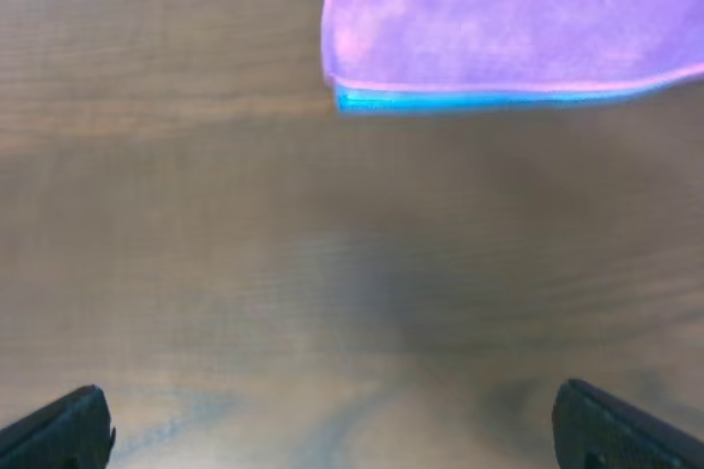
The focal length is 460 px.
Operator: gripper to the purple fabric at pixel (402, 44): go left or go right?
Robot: right
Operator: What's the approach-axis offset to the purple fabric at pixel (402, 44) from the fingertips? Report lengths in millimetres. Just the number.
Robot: 266
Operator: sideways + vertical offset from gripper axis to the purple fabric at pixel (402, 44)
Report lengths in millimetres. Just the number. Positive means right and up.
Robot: 53, 71
